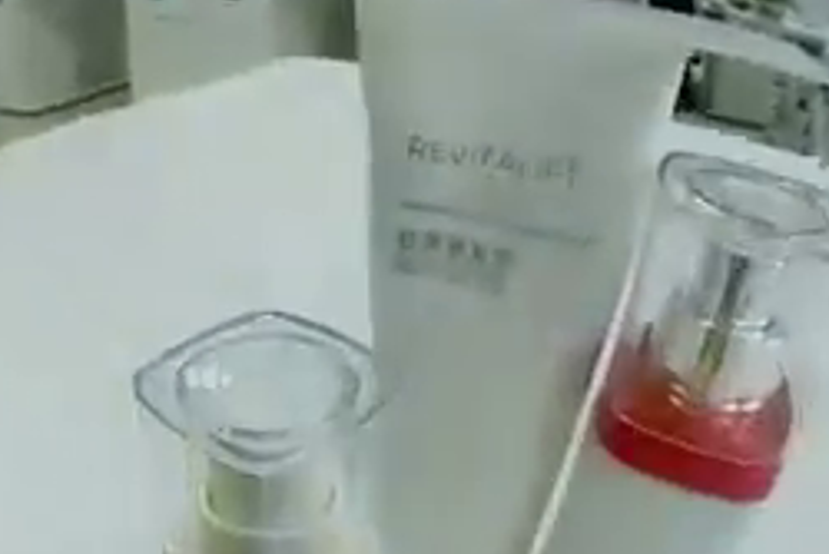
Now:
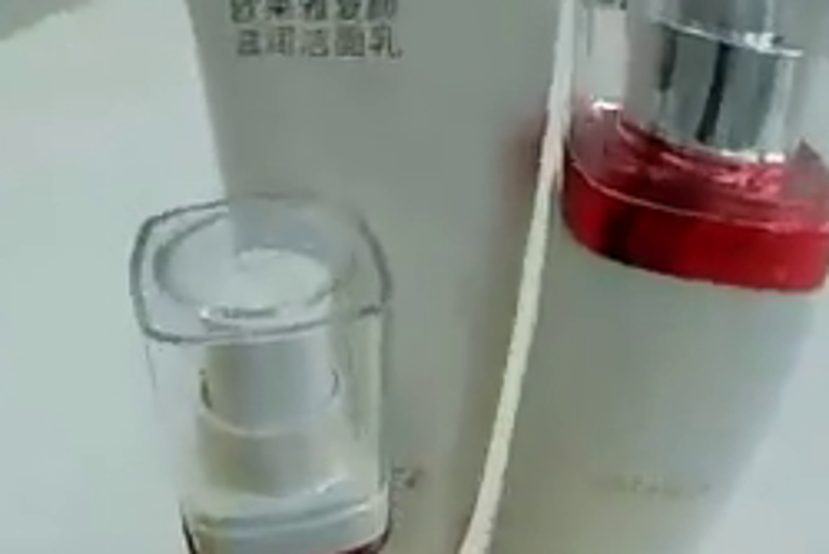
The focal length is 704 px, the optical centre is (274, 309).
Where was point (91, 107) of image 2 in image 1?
[250, 180]
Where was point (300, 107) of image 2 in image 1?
[433, 315]
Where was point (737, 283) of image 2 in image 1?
[706, 493]
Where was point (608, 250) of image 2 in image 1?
[619, 455]
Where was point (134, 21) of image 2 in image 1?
[300, 99]
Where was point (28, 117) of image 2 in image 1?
[191, 178]
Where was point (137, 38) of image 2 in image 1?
[301, 118]
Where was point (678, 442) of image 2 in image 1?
out of view
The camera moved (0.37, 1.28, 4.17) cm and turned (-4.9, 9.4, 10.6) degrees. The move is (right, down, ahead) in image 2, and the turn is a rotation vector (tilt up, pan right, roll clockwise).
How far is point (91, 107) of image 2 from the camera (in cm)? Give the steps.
Match in image 1: (250, 180)
Lens distortion: too large to triangulate
Depth ≈ 48.5 cm
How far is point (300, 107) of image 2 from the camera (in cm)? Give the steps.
Match in image 1: (433, 315)
Lens distortion: small
With the camera's turn undone = (433, 315) rotated by (4.9, -9.4, -10.6) degrees = (309, 237)
Disparity in y = 237 − 107 = 130 px
Pixels from centre = 237 − 309 = -72 px
Depth = (focal length × move down − pixels from centre × move ahead) ÷ disparity = (704 × 1.28 − (-72) × 4.17) ÷ 130 = (901.12 − (-300.24)) ÷ 130 = 1201.36 ÷ 130 = 9.2 cm
